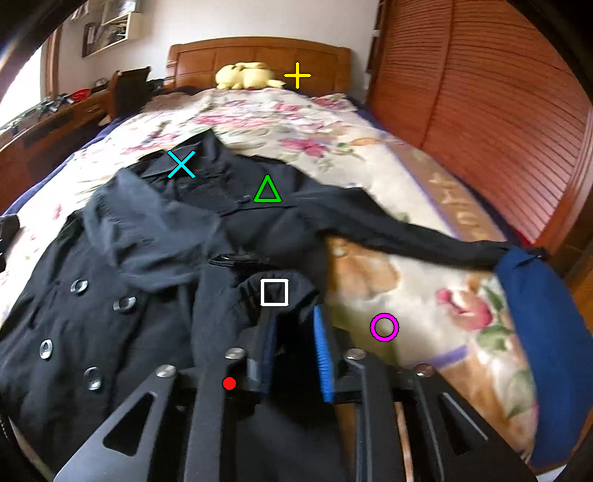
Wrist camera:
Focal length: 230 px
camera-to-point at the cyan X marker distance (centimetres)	40.2
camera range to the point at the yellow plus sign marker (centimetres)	130.1
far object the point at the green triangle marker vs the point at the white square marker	point at the green triangle marker
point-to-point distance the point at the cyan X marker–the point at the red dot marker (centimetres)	45.7
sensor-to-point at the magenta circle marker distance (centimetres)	22.9
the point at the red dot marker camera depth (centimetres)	6.3
